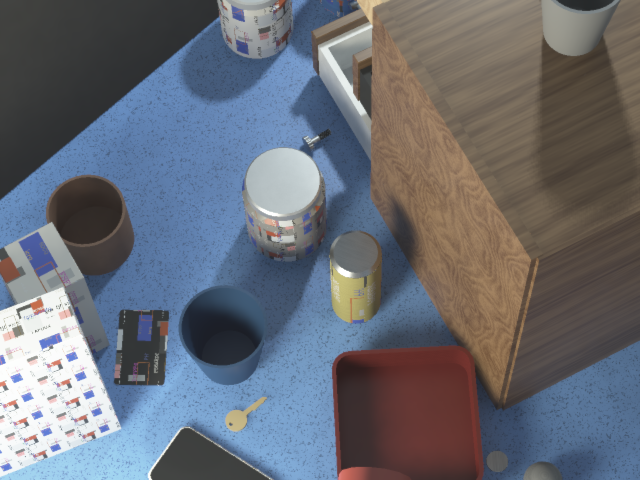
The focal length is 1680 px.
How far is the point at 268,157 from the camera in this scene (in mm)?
1771

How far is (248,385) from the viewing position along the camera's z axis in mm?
1791

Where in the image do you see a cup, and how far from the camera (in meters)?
[224, 333], 1.812 meters

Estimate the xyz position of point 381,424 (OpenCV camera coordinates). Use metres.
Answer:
(0.065, 0.194, 1.766)

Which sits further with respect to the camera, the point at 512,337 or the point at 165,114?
the point at 165,114

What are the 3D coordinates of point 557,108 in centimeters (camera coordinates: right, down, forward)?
(20.8, -11.5, 147.2)

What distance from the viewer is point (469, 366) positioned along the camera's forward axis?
5.772 feet

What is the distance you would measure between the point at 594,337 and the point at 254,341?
361mm

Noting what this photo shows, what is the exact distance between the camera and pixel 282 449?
176.1 centimetres

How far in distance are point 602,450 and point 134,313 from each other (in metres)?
0.520

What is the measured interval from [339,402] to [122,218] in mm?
302

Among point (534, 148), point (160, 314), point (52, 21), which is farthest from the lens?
point (52, 21)

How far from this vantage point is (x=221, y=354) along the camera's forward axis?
1802 millimetres

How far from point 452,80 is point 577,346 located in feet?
1.175

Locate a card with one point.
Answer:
(141, 347)

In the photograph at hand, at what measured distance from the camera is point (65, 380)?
5.248ft

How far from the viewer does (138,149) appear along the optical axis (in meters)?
1.910

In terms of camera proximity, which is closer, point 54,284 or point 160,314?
point 54,284

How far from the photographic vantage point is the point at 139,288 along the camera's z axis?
6.036 feet
